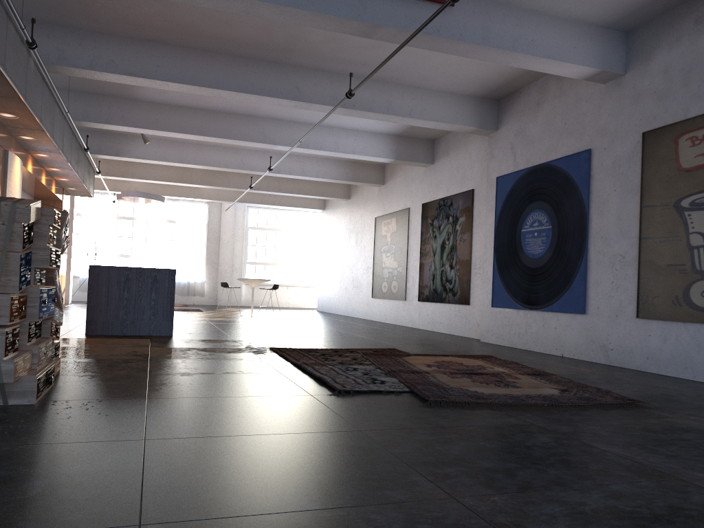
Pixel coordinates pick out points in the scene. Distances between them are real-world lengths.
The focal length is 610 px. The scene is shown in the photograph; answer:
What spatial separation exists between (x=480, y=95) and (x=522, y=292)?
3260mm

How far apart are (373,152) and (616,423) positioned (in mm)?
9302

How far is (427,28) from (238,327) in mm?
6587

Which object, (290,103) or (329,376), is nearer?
(329,376)

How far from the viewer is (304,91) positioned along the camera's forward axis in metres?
8.86

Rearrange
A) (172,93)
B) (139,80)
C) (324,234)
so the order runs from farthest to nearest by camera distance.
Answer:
(324,234), (172,93), (139,80)

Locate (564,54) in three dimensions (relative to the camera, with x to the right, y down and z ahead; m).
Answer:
(2.14, -2.55, 6.97)

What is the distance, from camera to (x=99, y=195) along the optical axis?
2096 centimetres

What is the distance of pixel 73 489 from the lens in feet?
7.26

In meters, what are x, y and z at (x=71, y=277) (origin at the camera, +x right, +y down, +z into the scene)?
(-9.24, 0.00, 18.39)

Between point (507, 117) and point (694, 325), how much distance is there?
4780 mm

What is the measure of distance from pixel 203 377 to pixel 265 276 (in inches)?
726

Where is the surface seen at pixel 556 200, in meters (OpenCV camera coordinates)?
(2.46, -1.06, 8.38)

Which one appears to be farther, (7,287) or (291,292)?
(291,292)

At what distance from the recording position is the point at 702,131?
6.16 m

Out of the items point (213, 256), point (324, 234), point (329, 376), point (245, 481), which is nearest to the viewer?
point (245, 481)

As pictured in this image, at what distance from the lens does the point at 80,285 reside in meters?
20.5

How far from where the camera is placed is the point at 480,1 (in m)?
6.59

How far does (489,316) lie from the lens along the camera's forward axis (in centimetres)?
992

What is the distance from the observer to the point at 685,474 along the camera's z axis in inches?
108

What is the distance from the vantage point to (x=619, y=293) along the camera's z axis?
282 inches

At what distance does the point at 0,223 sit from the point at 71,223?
16.0 metres

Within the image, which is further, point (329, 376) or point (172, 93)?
point (172, 93)
